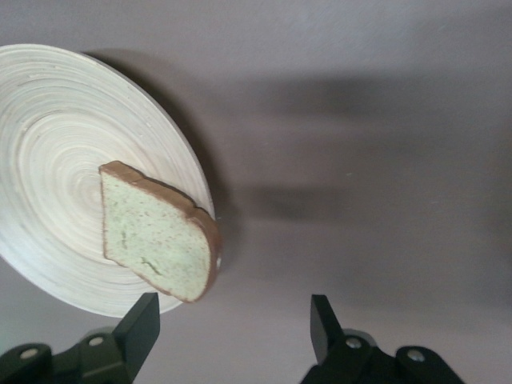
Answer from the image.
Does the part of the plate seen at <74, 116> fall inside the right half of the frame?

no

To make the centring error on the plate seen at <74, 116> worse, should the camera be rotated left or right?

right

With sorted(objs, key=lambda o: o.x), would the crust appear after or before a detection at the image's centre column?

before

